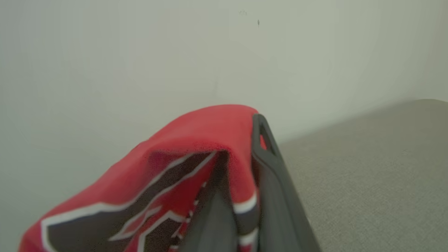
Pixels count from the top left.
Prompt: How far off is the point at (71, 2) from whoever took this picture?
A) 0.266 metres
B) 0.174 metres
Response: A)

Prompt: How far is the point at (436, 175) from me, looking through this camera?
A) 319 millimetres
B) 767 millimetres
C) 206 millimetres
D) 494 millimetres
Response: A)

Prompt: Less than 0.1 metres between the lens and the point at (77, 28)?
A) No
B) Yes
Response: A)

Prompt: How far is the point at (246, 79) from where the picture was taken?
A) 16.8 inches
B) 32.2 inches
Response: A)

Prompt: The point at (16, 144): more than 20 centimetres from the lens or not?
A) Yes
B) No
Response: A)

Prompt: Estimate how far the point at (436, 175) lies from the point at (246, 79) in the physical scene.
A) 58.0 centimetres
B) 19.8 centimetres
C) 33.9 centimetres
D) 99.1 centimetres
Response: C)

